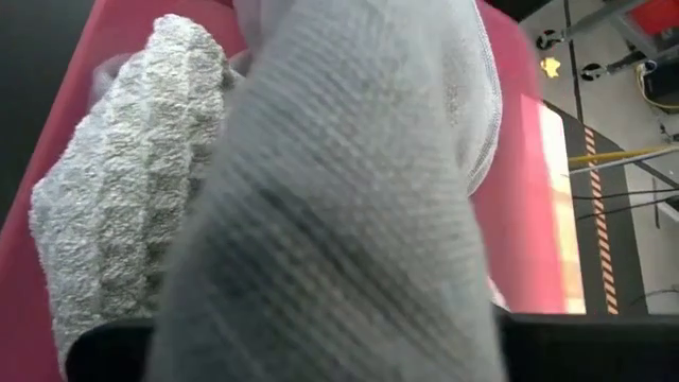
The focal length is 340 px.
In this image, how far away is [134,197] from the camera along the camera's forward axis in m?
0.068

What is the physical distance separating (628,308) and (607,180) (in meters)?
0.808

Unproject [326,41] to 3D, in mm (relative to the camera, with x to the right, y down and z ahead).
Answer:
(-2, -26, 62)

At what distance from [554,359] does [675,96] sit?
13.128ft

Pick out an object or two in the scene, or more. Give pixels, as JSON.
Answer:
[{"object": "light grey cloth towel", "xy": [317, 202]}]

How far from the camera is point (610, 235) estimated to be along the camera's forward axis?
214.3 centimetres

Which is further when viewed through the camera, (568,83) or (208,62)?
(568,83)

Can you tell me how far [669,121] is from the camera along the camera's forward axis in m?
3.050

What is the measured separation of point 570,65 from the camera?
239.1 cm

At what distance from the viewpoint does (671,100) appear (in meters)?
2.860

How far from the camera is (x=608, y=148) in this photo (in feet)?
7.999

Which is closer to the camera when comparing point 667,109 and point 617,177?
point 617,177

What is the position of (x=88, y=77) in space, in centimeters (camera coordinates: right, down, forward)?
(-10.0, -4.4, 13.8)

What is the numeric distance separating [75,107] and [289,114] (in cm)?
12.2

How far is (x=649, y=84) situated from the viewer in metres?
2.874

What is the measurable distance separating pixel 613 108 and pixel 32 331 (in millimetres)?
3397

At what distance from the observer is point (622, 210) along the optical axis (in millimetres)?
2300

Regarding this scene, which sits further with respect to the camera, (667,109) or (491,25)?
(667,109)
